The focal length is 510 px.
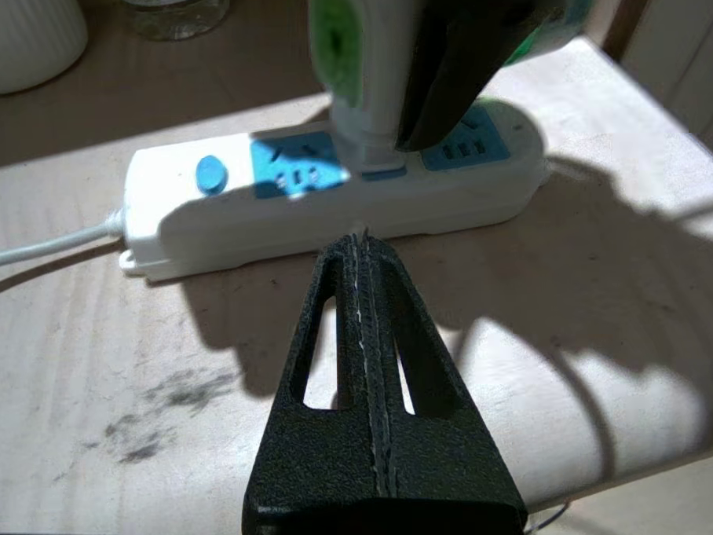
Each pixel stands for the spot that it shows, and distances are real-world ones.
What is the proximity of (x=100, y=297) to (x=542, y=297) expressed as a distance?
0.565 feet

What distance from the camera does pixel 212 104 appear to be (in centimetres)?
27.1

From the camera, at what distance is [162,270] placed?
0.193 metres

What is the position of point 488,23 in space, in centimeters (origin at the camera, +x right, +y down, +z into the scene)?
(3.1, -5.8, 12.4)

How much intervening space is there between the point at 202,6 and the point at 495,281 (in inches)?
9.72

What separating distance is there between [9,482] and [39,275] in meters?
0.085

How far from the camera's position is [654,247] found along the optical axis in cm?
20.8

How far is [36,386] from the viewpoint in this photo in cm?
17.7

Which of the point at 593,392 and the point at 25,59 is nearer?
the point at 593,392

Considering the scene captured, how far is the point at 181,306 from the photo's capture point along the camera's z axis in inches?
7.71

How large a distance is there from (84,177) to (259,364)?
140 mm

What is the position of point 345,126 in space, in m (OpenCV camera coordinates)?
(-0.004, -0.047, 0.171)

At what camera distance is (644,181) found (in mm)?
227

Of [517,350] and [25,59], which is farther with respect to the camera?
[25,59]

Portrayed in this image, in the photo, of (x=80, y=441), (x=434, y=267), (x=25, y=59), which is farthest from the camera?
(x=25, y=59)

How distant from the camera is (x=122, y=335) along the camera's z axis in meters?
0.189

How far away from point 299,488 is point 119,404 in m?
0.130

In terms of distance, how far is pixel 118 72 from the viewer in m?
0.294

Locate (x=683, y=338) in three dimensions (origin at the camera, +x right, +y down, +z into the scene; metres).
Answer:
(0.112, 0.024, 0.185)

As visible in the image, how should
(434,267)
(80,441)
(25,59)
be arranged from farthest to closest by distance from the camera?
(25,59), (434,267), (80,441)

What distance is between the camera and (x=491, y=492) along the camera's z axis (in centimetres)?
7.1

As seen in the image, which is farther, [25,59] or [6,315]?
[25,59]

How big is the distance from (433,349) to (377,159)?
105 mm
